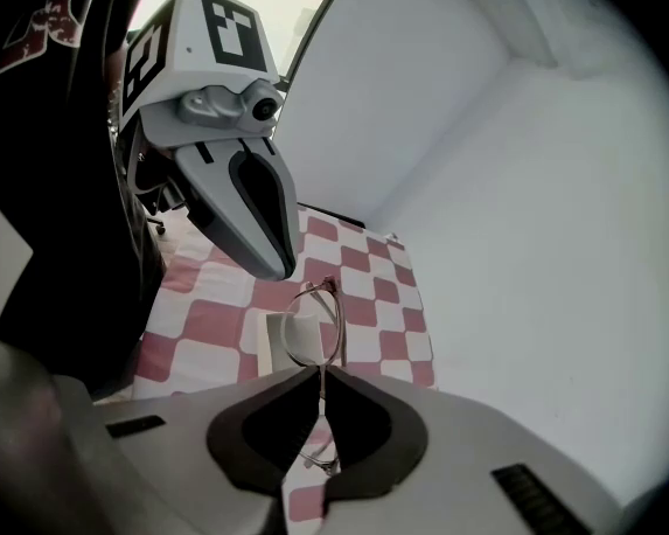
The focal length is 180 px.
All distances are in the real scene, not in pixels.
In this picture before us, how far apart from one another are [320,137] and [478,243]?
1179 mm

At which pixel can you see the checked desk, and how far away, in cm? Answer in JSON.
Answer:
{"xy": [396, 300], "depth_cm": 44.5}

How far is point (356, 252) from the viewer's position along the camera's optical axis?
0.463 metres

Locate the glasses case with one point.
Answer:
[284, 338]

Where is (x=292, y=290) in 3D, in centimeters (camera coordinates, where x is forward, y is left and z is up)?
(32.1, 7.9, -4.3)

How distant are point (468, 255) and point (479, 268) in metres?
0.097

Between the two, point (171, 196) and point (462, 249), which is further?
point (462, 249)

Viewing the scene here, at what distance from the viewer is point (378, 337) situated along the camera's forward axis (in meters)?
0.361

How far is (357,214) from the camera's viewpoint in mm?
1735

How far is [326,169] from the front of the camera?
1.298 metres

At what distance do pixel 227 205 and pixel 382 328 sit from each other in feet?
1.238

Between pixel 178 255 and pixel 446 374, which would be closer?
pixel 178 255

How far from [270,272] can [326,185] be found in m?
1.480

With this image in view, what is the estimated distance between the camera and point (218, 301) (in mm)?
245

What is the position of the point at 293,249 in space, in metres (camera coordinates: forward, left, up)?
(0.130, 0.031, 0.014)

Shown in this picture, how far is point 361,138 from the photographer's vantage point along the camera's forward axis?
3.596 ft

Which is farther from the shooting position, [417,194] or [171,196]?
[417,194]

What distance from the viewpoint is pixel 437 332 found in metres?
0.936

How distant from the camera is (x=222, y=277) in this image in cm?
26.7
